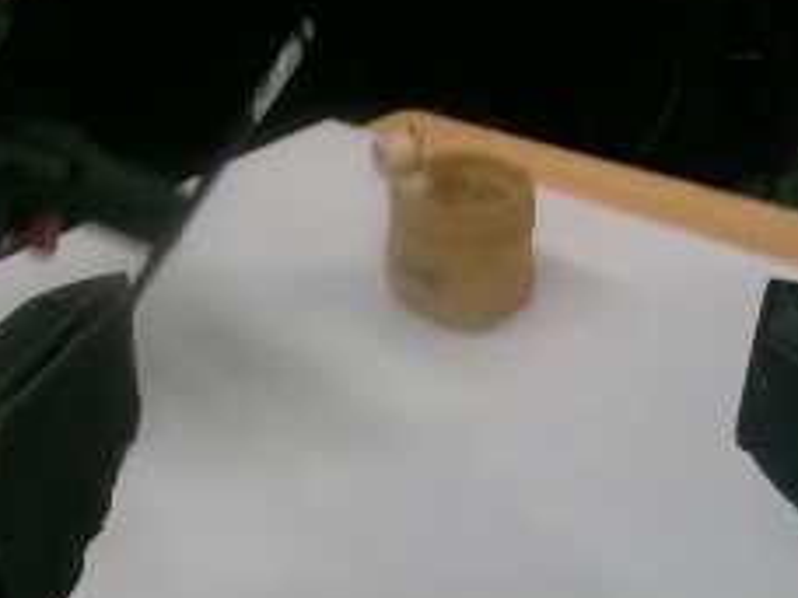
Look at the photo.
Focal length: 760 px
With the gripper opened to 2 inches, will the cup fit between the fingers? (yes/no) no
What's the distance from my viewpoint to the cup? approximately 15 inches
